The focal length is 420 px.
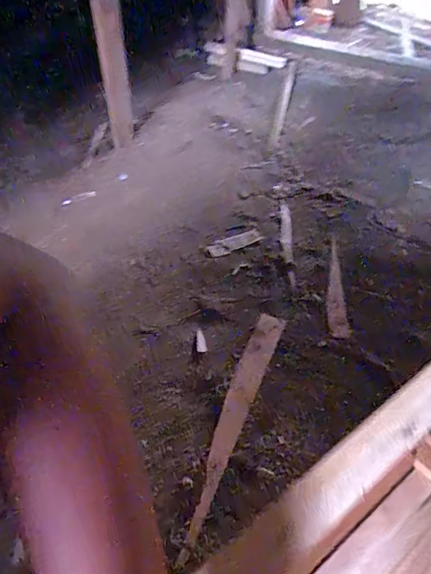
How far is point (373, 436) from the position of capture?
364mm

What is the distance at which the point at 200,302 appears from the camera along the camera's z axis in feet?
3.00

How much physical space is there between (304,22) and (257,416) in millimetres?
1810

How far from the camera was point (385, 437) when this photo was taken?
0.36 m

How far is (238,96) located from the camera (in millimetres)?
1456

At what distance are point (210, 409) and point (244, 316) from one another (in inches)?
8.56

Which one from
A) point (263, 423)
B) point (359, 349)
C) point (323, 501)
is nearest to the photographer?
point (323, 501)

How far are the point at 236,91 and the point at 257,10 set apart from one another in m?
0.35

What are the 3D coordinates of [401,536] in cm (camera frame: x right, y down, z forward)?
(26.9, 36.1, 61.0)

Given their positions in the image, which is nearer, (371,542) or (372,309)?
(371,542)

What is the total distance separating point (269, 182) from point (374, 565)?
0.91 meters

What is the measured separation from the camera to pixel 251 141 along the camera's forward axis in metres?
1.31

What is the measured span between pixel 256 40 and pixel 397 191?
0.88 m

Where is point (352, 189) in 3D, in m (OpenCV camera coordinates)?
(0.379, -0.270, 1.150)

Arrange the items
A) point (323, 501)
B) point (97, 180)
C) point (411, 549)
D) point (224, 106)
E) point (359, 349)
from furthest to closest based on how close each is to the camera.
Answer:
1. point (224, 106)
2. point (97, 180)
3. point (359, 349)
4. point (411, 549)
5. point (323, 501)

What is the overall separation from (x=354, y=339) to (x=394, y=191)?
1.695 feet

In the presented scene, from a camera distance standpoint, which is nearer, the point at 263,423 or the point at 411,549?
the point at 411,549

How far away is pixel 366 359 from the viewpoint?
2.733 feet

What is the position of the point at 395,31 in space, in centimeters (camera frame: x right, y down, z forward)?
(80.4, -114.3, 185.1)

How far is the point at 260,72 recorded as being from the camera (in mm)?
1523

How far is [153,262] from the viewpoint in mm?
981

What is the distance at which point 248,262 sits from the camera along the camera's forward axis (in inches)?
39.54

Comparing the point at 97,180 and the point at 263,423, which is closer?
the point at 263,423
